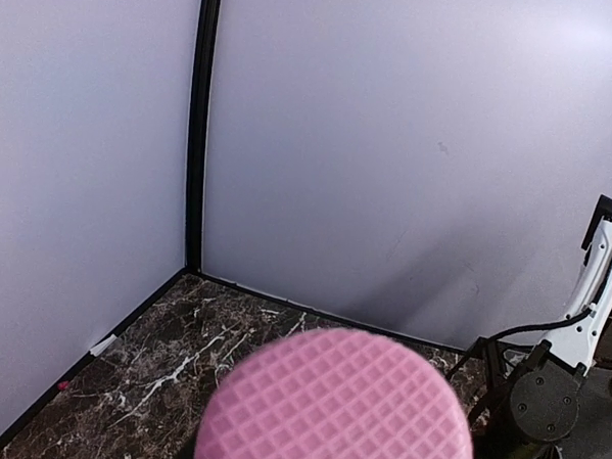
<question>Which of the spot at pixel (225, 150) or the spot at pixel (577, 347) is the shorter distance from the camera?</question>
<answer>The spot at pixel (577, 347) sits closer.</answer>
<question>The spot at pixel (153, 109) — depth?</question>
<answer>The spot at pixel (153, 109) sits about 58.3 cm away.</answer>
<question>In this picture, how far from the camera is the spot at pixel (176, 441)?</question>
<answer>Depth: 41.3 cm.</answer>
